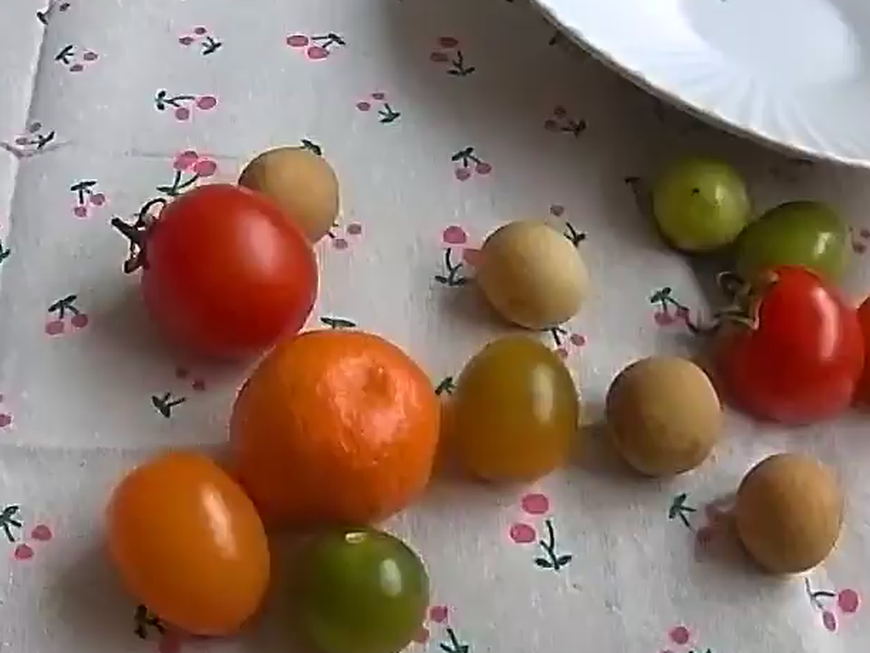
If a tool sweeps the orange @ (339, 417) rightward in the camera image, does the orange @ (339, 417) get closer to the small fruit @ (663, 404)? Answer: Yes.
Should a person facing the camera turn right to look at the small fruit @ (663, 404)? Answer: No.
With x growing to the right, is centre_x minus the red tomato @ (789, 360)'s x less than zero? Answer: Yes.
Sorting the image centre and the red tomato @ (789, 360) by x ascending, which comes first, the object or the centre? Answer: The centre.
